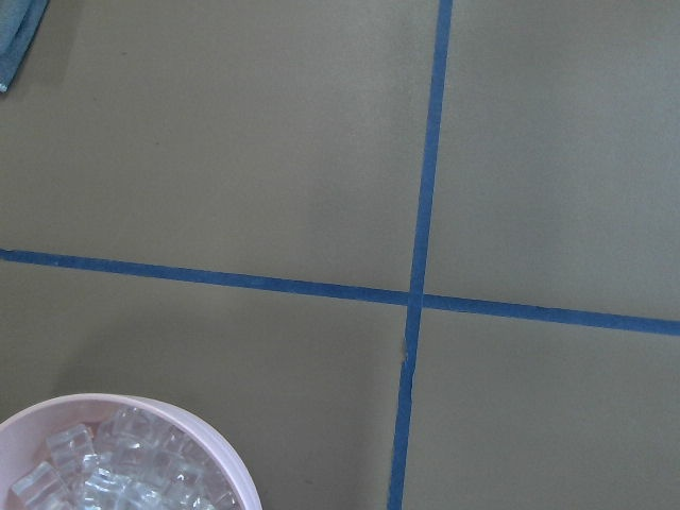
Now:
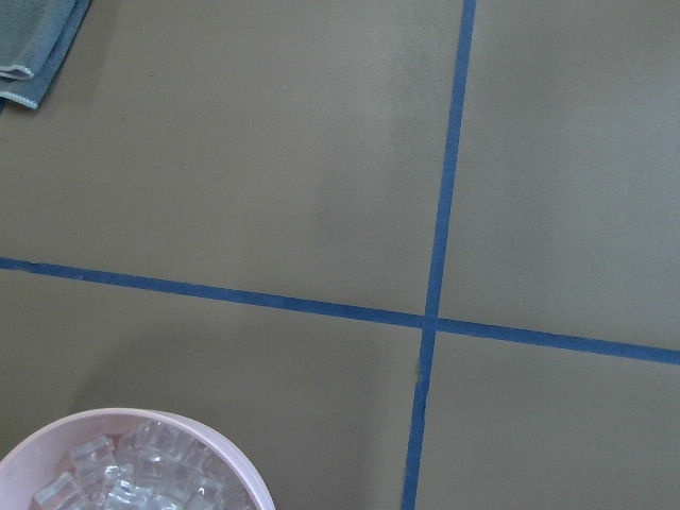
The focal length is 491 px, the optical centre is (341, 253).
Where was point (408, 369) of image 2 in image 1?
[394, 347]
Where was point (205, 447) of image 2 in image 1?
[183, 433]
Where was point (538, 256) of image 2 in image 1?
[525, 228]
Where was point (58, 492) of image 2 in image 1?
[37, 482]
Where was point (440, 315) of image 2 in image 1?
[425, 291]
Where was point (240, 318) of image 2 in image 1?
[220, 300]
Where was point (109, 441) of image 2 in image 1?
[88, 429]
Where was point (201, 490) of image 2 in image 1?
[180, 476]
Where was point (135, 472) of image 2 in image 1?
[114, 459]
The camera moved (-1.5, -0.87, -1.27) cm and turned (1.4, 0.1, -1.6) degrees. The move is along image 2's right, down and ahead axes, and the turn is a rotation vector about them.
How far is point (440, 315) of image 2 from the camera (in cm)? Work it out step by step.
In image 1: (425, 291)
Lens distortion: small
With the camera's turn undone = (425, 291) rotated by (-1.4, -0.1, 1.6) degrees = (423, 305)
Shift in x = 423 - 440 = -17 px
Pixels from centre = 423 - 341 = 82 px
Depth = (focal length × move right - pixels from centre × move ahead) / shift = (491 × (-1.5) - 82 × (-1.27)) / (-17) = (-736.5 - (-104.14)) / (-17) = -632.36 / (-17) = 37.2 cm
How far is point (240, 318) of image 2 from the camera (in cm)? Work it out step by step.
In image 1: (220, 300)
Lens distortion: small
With the camera's turn undone = (220, 300) rotated by (-1.4, -0.1, 1.6) degrees = (217, 309)
Shift in x = 217 - 240 = -23 px
Pixels from centre = 217 - 341 = -124 px
Depth = (focal length × move right - pixels from centre × move ahead) / shift = (491 × (-1.5) - (-124) × (-1.27)) / (-23) = (-736.5 - 157.48) / (-23) = -893.98 / (-23) = 38.9 cm
